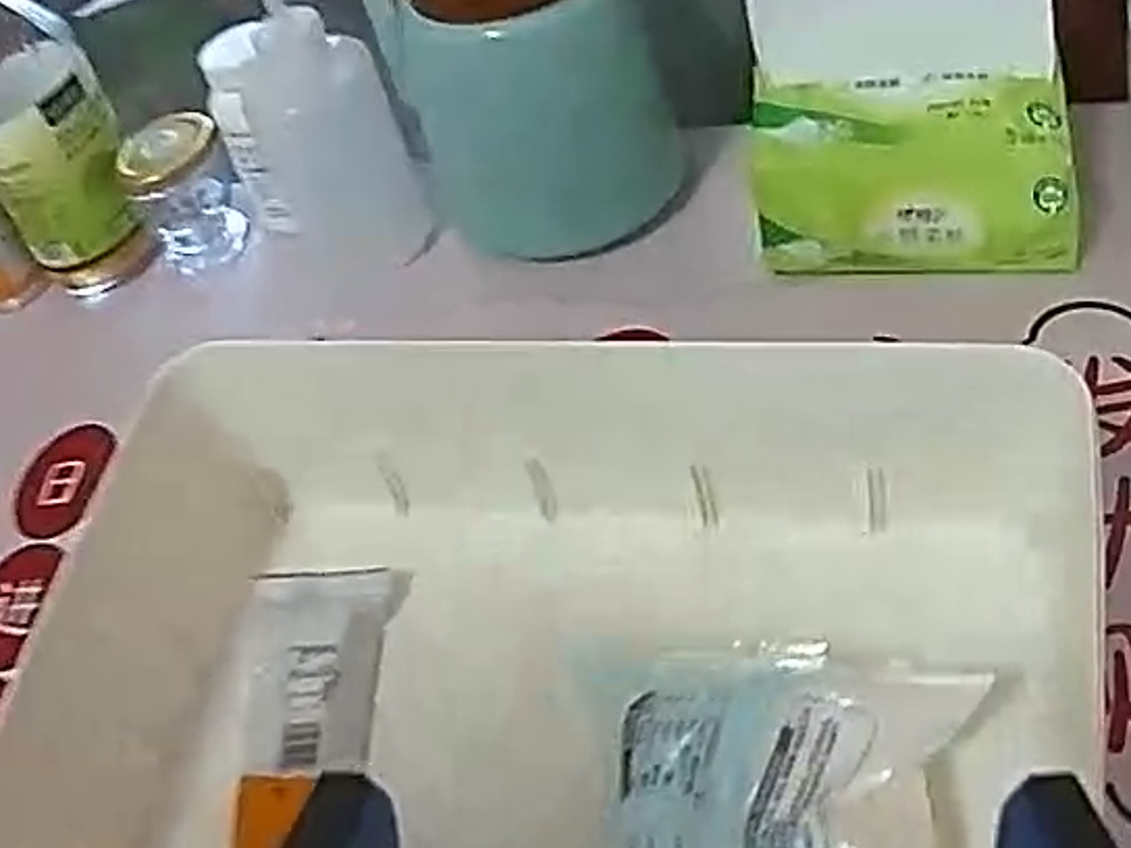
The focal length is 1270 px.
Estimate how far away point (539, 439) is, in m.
0.430
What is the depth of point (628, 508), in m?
0.447
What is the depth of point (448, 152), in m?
0.523
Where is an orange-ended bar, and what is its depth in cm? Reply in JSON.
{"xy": [302, 701], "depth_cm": 41.0}
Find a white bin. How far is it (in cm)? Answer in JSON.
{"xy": [630, 379], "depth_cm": 39.9}
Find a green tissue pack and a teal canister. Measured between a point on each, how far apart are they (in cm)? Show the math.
Green tissue pack: at (911, 171), depth ≈ 47.2 cm
Teal canister: at (537, 98), depth ≈ 48.6 cm
Gap in the image plane ≈ 14.9 cm
Depth gap = 48.6 − 47.2 = 1.4 cm
Total distance = √(gap in the image plane² + depth gap²) = √(14.9² + 1.4²) = 15.0 cm
